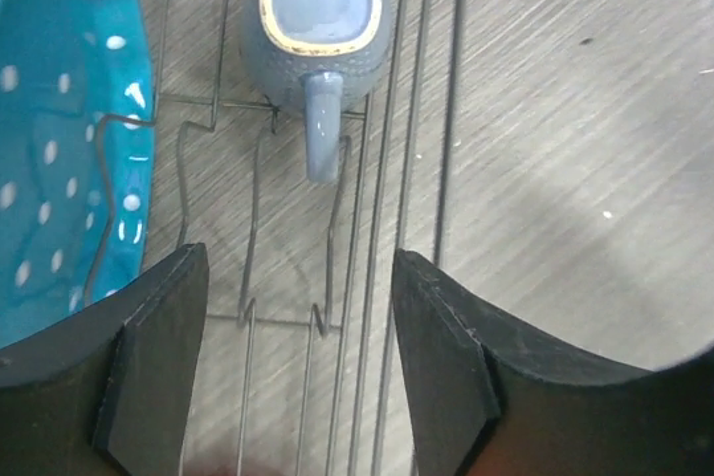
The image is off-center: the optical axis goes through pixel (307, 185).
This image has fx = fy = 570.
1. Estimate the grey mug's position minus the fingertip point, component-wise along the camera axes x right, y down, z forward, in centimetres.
(0.7, -7.7, 4.7)
